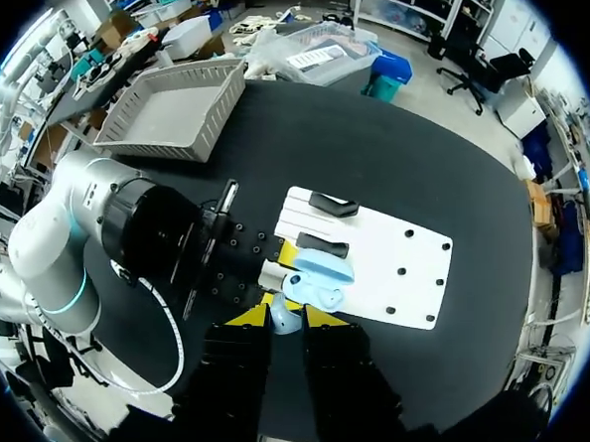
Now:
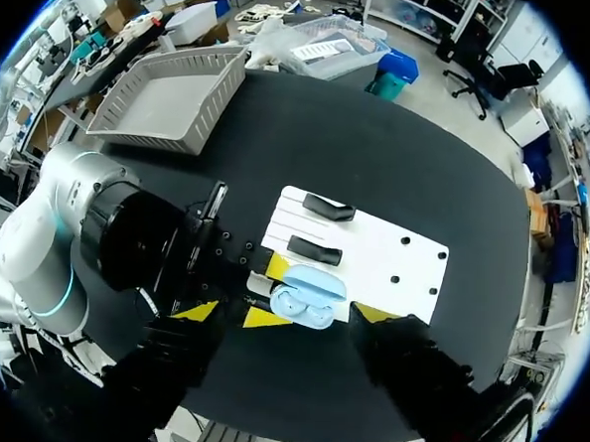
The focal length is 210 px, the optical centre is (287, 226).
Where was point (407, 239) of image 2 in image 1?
[411, 232]
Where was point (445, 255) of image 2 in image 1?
[449, 246]
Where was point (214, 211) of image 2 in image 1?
[226, 206]
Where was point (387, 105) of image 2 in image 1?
[385, 107]
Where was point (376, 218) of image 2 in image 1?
[380, 212]
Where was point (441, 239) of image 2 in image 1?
[444, 231]
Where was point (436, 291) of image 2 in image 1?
[443, 282]
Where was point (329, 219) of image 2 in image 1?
[334, 215]
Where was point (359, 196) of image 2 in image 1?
[362, 193]
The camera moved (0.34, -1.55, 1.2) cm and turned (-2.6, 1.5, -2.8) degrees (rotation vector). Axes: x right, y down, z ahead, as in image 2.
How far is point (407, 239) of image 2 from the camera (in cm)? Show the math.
In image 1: (411, 232)
Lens distortion: too large to triangulate
Depth by eye: about 27.5 cm
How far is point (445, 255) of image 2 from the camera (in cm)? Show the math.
In image 1: (449, 246)
Lens distortion: too large to triangulate
Depth by eye: about 26.8 cm
